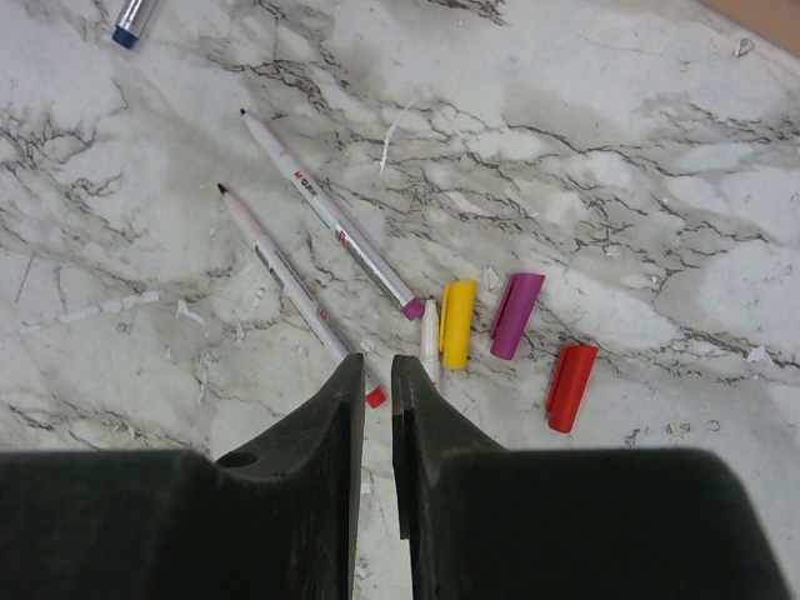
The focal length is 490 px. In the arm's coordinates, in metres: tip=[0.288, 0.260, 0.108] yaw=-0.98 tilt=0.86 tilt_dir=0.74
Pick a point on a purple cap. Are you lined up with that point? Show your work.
Purple cap: at (516, 314)
Spot straight below the gripper: (417, 333)
Error right in the image ≈ 0.046 m
Error up in the image ≈ 0.010 m
Image right, in the arm's axes = (cos(yaw), sin(yaw)) = (cos(-0.98), sin(-0.98)) = (0.557, -0.830)
Image up, in the arm's axes = (-sin(yaw), cos(yaw)) = (0.830, 0.557)
Move = error right × image right + error up × image up = 0.046 × (0.557, -0.830) + 0.010 × (0.830, 0.557) = (0.034, -0.033) m
New position = tip + move = (0.288, 0.260) + (0.034, -0.033) = (0.322, 0.227) m
Length of the move = √(0.034² + (-0.033)²) = 0.047 m
Lined up (within 0.02 m)? 0.047 ≥ 0.02, so no
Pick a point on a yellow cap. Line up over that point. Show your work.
Yellow cap: at (458, 323)
Spot straight below the gripper: (417, 333)
Error right in the image ≈ 0.020 m
Error up in the image ≈ 0.006 m
Image right, in the arm's axes = (cos(yaw), sin(yaw)) = (cos(-0.98), sin(-0.98)) = (0.557, -0.830)
Image up, in the arm's axes = (-sin(yaw), cos(yaw)) = (0.830, 0.557)
Move = error right × image right + error up × image up = 0.020 × (0.557, -0.830) + 0.006 × (0.830, 0.557) = (0.016, -0.013) m
New position = tip + move = (0.288, 0.260) + (0.016, -0.013) = (0.304, 0.247) m
Length of the move = √(0.016² + (-0.013)²) = 0.021 m
Lined up before the move (within 0.02 m)? 0.021 ≥ 0.02, so no
